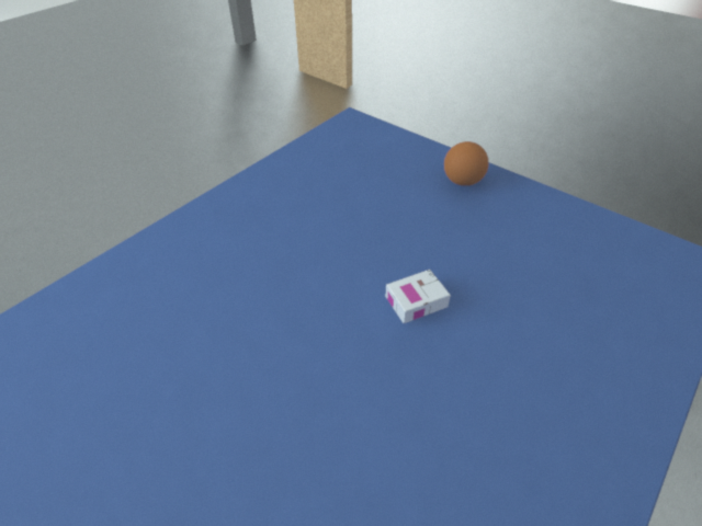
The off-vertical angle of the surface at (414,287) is 90°.
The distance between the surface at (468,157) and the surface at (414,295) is 25 cm.
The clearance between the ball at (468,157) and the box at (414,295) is 19 cm.
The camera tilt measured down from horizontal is 45°.
